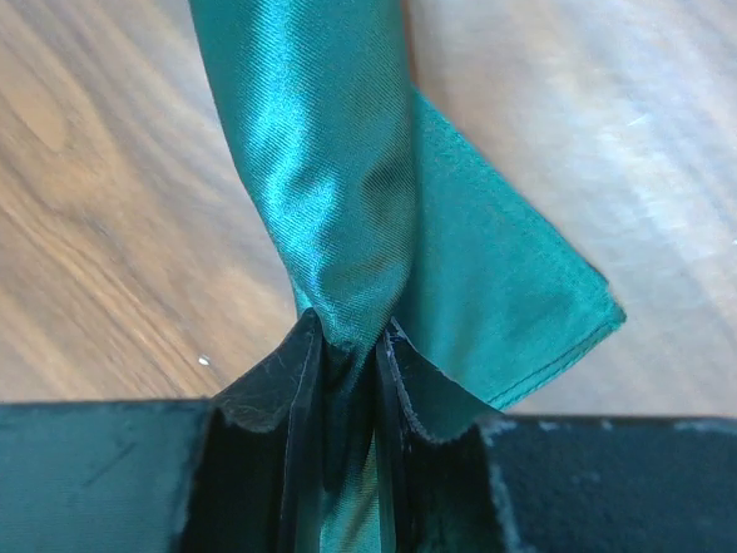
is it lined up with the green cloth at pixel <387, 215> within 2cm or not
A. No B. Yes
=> A
